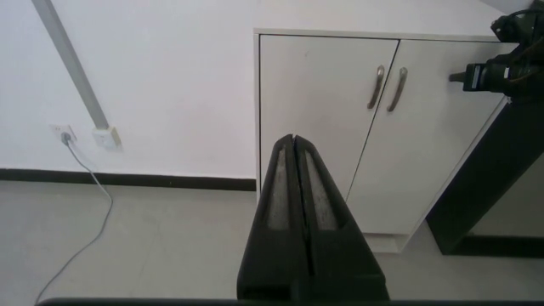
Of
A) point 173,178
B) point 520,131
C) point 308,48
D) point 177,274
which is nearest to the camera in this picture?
point 308,48

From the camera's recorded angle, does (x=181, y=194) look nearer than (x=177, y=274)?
No

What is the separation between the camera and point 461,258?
87.6 cm

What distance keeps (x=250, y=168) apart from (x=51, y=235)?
67.1 centimetres

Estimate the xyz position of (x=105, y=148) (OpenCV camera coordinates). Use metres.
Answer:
(-0.535, -0.026, 0.906)

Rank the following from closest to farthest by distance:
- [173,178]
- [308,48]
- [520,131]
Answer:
[308,48], [520,131], [173,178]

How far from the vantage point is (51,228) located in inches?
35.67

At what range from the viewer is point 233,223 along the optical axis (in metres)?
0.936

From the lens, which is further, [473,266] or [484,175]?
[473,266]

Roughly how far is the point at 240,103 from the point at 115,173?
21.88 inches

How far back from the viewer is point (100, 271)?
0.808 metres

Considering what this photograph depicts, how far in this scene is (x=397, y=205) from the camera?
27.45 inches

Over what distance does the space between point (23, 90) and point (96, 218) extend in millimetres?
436

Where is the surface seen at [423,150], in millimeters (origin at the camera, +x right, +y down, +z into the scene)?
(316, -11, 568)

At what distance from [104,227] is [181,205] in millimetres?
251

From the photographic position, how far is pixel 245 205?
98.8cm

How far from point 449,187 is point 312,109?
0.580 m

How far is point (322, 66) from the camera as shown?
0.447 meters

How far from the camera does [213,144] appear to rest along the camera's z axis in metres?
0.890

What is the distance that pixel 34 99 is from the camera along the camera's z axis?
799mm

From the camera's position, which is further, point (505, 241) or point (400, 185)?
point (505, 241)

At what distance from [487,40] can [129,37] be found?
2.372 ft

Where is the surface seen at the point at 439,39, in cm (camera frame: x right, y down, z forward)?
(25.7, -17.7, 41.7)
